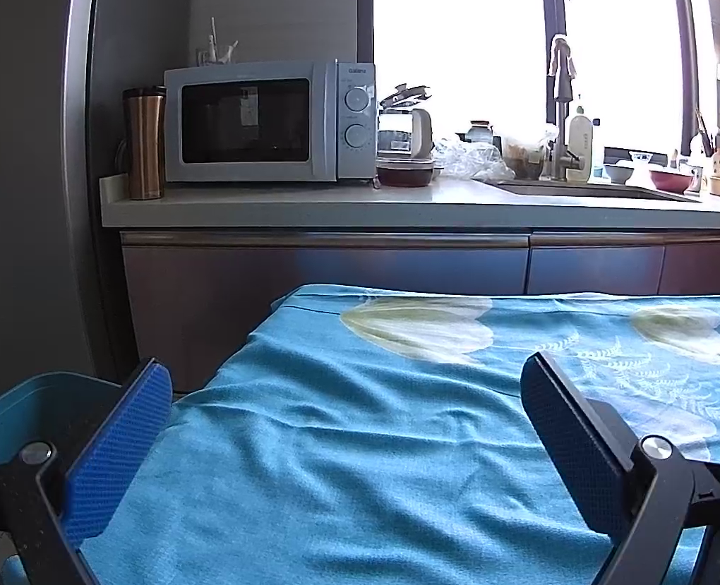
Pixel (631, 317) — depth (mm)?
415 mm

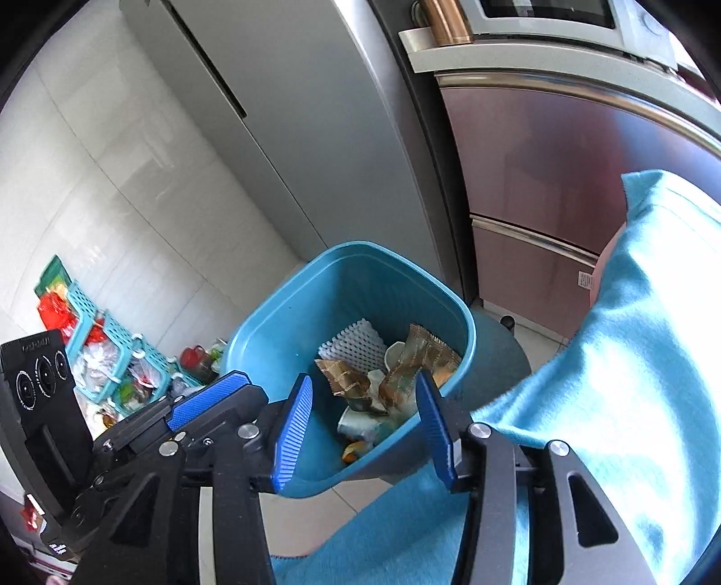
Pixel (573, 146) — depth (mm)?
264 mm

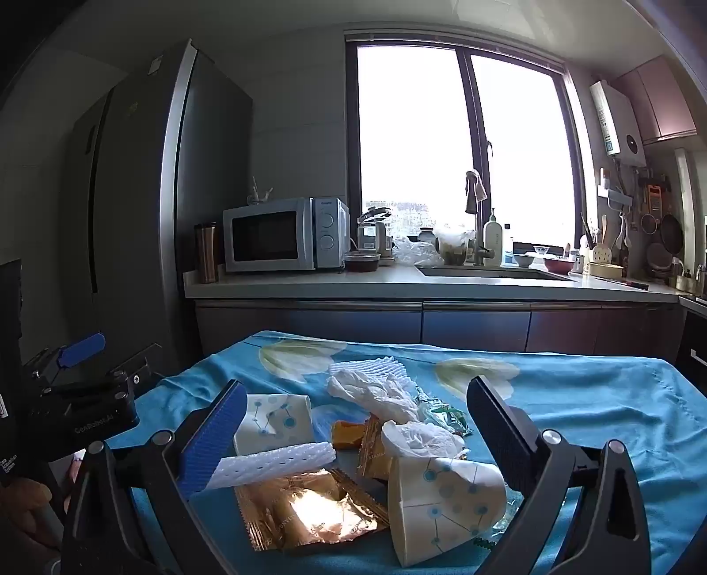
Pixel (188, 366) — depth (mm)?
793 mm

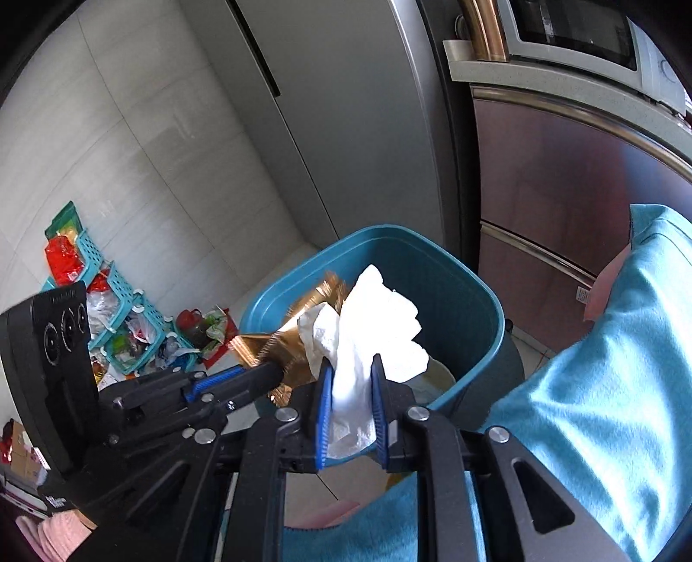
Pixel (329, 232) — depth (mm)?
1078 mm

